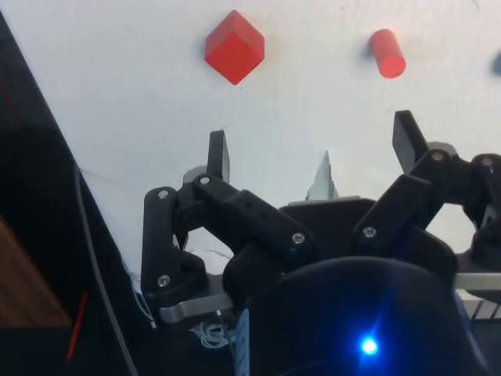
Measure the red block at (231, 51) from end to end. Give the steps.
Physical size ≈ 6.6 cm
Edge pixels: (215, 69), (254, 28)
Size in pixels = √((254 − 215)² + (69 − 28)²) = 57 px
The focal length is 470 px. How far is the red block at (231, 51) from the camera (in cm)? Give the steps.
Depth = focal length × physical size ÷ size in pixels = 470 × 6.6 ÷ 57 = 54.4 cm
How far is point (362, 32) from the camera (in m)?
0.560
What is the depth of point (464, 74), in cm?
59.8
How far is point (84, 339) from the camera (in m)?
1.175
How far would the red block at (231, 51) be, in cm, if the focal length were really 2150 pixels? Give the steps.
Depth = focal length × physical size ÷ size in pixels = 2150 × 6.6 ÷ 57 = 248.9 cm
